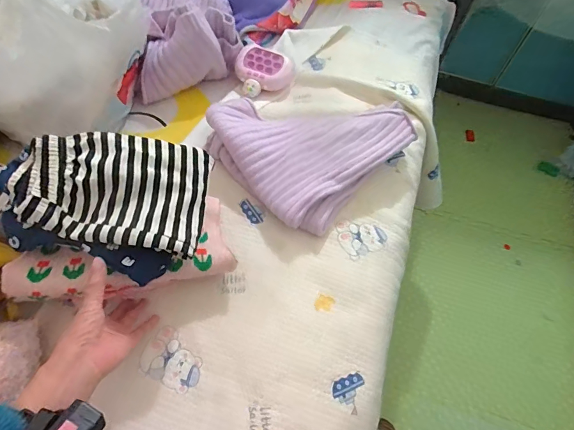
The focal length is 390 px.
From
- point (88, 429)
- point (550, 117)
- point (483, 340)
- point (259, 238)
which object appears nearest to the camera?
point (88, 429)

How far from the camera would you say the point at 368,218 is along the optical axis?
2.152 ft

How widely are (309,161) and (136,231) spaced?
29.8 cm

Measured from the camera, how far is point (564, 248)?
1161mm

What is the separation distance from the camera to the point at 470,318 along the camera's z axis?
42.61 inches

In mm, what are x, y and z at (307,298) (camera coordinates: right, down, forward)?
(30, 124, 575)

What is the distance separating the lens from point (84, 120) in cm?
63.1

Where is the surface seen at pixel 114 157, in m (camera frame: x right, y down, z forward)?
(-0.213, -0.070, 0.481)

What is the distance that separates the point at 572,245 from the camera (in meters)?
1.164

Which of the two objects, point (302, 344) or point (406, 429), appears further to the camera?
point (406, 429)

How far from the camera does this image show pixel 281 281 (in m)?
0.577

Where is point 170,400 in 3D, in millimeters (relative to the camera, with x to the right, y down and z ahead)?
(-148, 235, 495)

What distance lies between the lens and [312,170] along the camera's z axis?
0.627m

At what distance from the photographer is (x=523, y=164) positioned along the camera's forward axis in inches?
51.78

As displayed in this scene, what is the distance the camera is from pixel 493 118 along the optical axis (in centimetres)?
138.9

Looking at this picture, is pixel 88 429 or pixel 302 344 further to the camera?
pixel 302 344

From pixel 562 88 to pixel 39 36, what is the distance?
1443 millimetres

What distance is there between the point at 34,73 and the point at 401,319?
992 millimetres

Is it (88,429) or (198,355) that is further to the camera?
(198,355)

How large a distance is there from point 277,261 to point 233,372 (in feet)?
0.548

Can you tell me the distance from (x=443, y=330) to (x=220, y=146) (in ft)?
2.653

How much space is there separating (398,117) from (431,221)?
0.612 meters

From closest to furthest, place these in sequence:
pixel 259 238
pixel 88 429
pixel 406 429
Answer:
pixel 88 429, pixel 259 238, pixel 406 429
